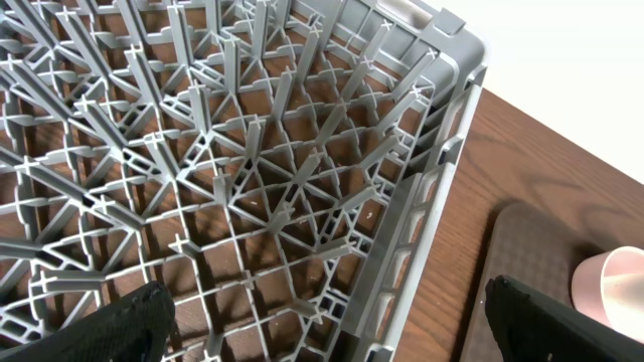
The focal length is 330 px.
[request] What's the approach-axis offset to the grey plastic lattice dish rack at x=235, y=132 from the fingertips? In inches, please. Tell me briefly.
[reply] 9.8 in.
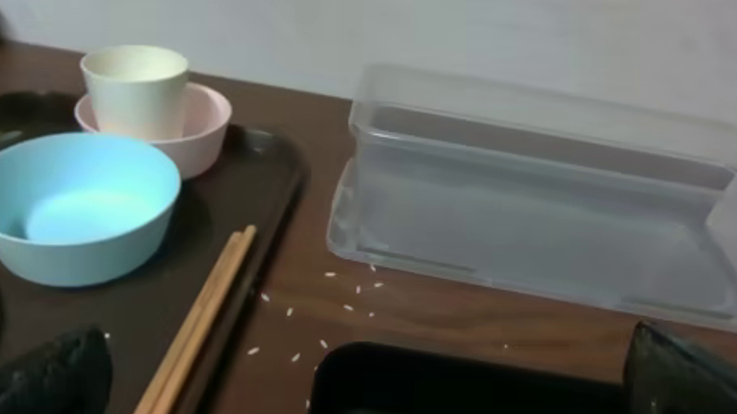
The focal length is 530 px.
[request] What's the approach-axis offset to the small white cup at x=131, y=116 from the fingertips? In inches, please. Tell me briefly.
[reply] 11.4 in.
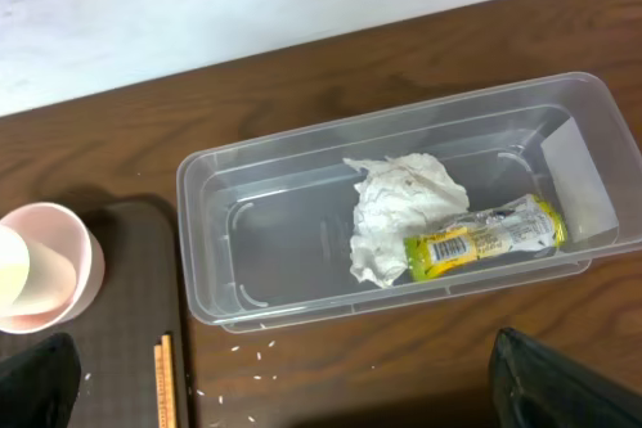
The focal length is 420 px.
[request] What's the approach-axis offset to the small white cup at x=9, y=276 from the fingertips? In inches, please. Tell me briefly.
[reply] 8.4 in.
